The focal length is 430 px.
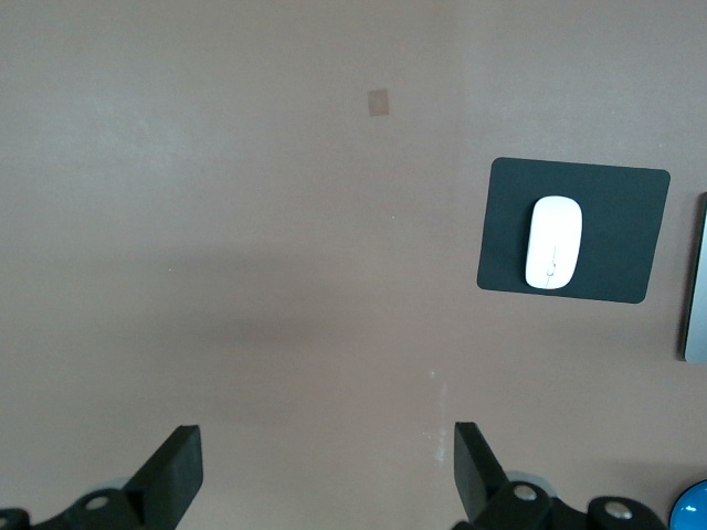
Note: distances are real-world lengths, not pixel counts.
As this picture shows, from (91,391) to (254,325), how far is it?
27.1cm

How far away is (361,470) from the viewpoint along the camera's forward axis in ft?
1.972

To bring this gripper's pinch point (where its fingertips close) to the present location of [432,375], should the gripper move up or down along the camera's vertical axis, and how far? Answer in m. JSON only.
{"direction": "down", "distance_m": 0.078}

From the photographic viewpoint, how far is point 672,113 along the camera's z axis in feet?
1.579

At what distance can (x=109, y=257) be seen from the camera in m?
0.573

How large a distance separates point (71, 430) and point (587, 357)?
0.734m

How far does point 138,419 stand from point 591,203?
26.56 inches

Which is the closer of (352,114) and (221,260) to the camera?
(352,114)

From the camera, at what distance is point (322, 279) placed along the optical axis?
0.553 metres

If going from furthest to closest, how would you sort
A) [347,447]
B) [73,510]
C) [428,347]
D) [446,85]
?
1. [347,447]
2. [428,347]
3. [446,85]
4. [73,510]

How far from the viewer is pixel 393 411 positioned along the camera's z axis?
0.580 metres

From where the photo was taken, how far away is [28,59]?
0.532 metres

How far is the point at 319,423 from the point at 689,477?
495 mm

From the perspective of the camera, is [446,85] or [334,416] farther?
[334,416]

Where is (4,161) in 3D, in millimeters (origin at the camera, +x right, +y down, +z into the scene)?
(-465, -143, 561)

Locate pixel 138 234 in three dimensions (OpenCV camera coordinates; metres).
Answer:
(-0.289, -0.047, 0.563)

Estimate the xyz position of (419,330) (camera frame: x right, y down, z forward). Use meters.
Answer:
(0.081, 0.079, 0.555)

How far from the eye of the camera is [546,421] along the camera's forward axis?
564 mm

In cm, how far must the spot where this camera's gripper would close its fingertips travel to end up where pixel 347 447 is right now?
47.0

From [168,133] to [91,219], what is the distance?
0.160m

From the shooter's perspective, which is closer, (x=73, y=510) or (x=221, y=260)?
(x=73, y=510)

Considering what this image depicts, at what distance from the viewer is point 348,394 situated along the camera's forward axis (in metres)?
0.581

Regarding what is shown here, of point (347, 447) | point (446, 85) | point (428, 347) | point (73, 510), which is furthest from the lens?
point (347, 447)

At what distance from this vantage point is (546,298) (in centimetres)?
53.4

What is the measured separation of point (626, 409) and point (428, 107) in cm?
46.0

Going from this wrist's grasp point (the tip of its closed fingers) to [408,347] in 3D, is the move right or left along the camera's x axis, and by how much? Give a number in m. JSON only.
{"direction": "right", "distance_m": 0.077}

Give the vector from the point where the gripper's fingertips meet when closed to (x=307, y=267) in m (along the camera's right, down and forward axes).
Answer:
(-0.053, -0.065, 0.388)
